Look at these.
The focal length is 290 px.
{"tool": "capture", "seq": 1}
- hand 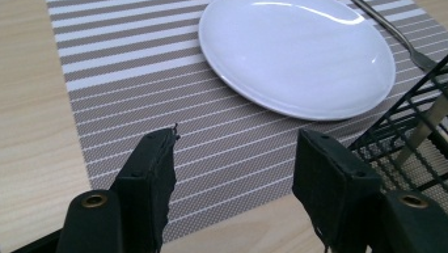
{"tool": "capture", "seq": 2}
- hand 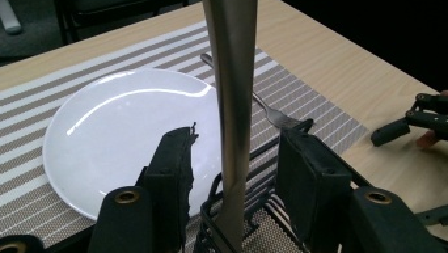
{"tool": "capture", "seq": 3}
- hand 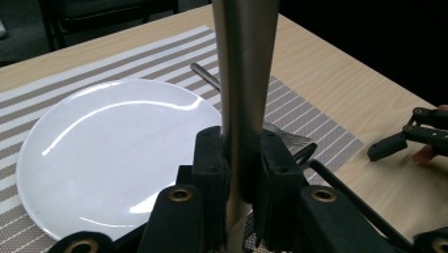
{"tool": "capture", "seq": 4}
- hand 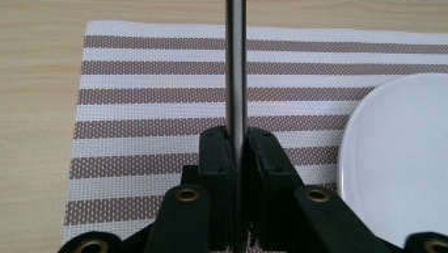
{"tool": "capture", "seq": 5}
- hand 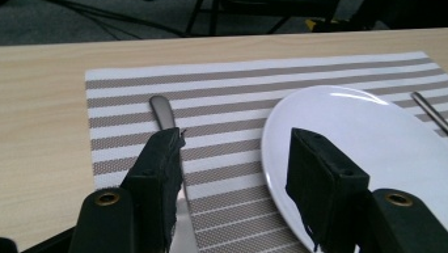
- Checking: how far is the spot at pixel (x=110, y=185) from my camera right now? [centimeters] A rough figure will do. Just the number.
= 21
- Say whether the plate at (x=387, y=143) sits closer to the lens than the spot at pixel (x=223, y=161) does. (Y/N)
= N
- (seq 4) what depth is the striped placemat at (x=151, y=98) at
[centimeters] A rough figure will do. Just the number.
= 17
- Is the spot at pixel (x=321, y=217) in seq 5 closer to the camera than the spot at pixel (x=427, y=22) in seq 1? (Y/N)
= Y
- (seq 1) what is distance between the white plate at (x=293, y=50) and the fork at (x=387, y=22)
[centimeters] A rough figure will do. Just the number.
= 14
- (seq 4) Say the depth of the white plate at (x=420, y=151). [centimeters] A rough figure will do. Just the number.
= 17
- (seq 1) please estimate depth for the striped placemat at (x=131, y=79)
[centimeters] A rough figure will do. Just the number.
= 26
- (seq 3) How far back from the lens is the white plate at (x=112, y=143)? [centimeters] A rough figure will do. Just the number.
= 28
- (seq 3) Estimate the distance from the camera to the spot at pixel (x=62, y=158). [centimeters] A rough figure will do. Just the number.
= 26
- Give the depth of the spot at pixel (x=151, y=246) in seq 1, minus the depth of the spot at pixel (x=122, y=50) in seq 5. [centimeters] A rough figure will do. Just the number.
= -23
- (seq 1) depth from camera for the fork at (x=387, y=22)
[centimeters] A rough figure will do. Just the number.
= 36
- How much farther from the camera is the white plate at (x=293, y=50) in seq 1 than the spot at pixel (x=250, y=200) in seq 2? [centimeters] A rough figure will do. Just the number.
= 8
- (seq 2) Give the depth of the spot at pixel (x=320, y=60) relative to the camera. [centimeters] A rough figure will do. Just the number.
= 44
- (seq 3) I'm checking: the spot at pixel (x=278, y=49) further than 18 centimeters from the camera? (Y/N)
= Y
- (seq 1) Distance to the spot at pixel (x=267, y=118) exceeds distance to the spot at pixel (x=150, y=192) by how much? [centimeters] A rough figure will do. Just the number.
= 18
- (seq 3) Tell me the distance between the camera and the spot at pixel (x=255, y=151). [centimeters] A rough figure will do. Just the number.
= 9
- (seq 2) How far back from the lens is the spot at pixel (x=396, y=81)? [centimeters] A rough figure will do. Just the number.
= 43
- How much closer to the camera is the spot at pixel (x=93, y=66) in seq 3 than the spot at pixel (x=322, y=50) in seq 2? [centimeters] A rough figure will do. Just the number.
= 9
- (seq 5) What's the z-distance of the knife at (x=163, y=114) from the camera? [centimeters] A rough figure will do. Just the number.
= 26
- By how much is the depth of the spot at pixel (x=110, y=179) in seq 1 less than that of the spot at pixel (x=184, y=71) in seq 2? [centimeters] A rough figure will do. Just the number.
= 18
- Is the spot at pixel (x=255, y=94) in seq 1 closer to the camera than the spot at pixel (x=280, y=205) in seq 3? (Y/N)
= N
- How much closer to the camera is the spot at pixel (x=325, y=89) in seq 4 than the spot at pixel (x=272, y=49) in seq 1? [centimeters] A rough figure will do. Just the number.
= 11
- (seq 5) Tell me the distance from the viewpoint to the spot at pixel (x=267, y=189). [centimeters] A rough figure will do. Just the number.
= 23
